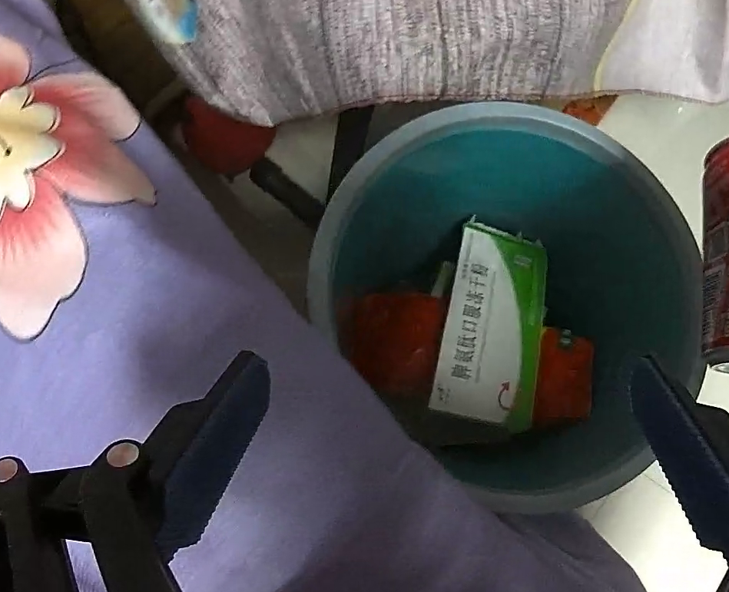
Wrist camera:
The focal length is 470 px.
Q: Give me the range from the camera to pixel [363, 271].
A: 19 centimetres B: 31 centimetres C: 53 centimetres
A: B
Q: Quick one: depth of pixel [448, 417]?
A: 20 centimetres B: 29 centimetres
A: B
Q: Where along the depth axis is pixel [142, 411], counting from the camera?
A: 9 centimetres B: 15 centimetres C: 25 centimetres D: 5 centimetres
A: B
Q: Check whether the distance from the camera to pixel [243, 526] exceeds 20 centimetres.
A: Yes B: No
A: B
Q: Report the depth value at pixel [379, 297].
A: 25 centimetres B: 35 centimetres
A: B
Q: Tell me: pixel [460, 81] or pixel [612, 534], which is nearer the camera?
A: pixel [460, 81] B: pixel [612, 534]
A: A
